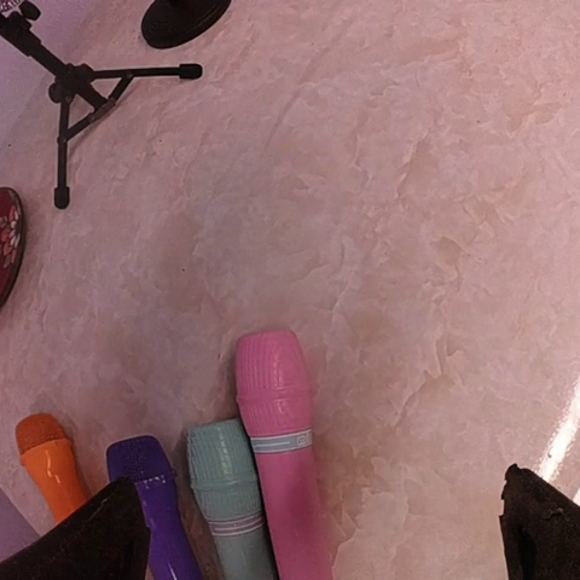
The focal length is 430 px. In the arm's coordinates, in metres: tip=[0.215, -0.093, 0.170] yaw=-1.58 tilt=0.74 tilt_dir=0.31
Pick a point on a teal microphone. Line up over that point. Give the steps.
Teal microphone: at (224, 476)
Where the gripper would land: (397, 434)
Gap right in the image: about -0.094 m
Gap up in the image: about -0.022 m
Image right, in the arm's axes = (cos(yaw), sin(yaw)) = (cos(-1.58), sin(-1.58)) = (-0.009, -1.000)
Image up, in the arm's axes = (-sin(yaw), cos(yaw)) = (1.000, -0.009)
Move = gap right * image right + gap up * image up = -0.094 * (-0.009, -1.000) + (-0.022) * (1.000, -0.009) = (-0.021, 0.094) m
Target = tip + move = (0.215, -0.093) + (-0.021, 0.094) = (0.194, 0.001) m
Distance to move = sqrt((-0.021)^2 + 0.094^2) = 0.096 m
Lined up already (within 0.02 m)? 0.096 >= 0.02, so no
